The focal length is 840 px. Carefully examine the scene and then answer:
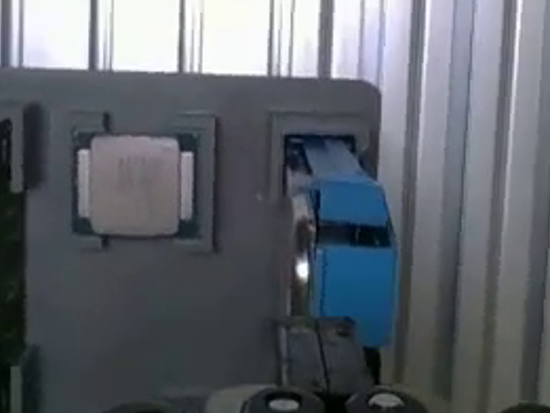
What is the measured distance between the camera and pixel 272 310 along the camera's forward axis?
0.377 m

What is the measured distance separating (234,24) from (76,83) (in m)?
0.073

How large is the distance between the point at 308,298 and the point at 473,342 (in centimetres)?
18.7

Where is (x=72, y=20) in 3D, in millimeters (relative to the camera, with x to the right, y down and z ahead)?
(-88, -81, 354)

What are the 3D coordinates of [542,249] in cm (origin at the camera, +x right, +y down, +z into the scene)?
(12.0, 1.9, 38.3)

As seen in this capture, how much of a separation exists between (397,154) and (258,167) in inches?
2.44

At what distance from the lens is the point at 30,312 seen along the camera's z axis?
374 mm

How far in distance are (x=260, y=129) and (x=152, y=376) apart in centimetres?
12.1

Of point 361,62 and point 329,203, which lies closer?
point 329,203

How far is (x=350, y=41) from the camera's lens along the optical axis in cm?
36.0

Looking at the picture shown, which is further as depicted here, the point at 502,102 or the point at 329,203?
the point at 502,102

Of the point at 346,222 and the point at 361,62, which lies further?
the point at 361,62

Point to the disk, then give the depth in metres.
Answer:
(138, 184), 0.349 metres

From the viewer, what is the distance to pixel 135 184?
1.145 feet

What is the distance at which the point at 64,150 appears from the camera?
356 mm

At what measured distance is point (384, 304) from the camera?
0.715 ft

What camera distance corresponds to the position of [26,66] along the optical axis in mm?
357

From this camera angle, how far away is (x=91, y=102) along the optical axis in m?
0.354
